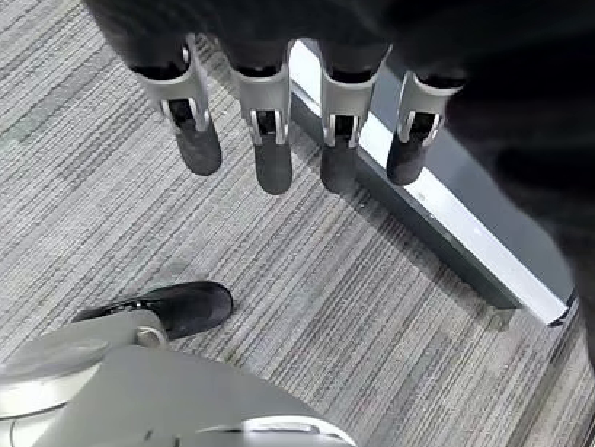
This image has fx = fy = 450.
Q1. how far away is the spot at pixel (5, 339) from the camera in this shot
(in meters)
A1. around 0.522 meters

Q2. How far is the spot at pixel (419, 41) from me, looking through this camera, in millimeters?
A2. around 62 millimeters

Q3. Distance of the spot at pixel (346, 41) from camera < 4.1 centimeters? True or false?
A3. false

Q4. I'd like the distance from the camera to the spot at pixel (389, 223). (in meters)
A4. around 0.652 meters

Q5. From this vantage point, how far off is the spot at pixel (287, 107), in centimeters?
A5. around 16.3 centimeters

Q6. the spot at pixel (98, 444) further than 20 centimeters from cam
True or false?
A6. false

